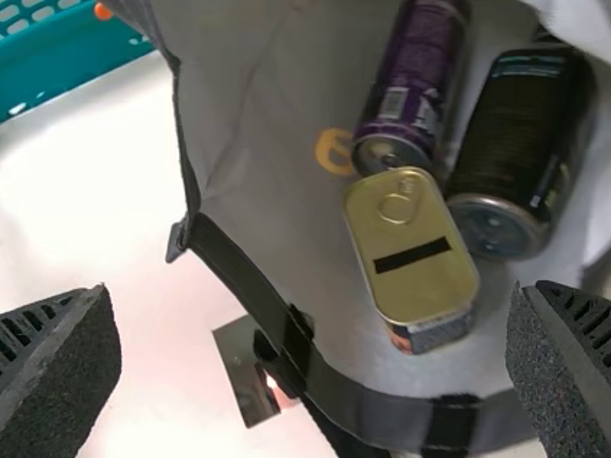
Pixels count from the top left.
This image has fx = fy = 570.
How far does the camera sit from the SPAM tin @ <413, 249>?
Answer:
About 30.6 cm from the camera.
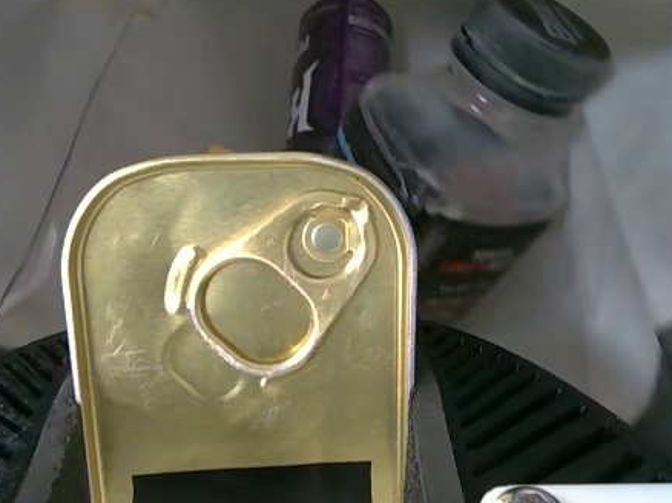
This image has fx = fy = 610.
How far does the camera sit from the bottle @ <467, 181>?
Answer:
About 17.5 cm from the camera.
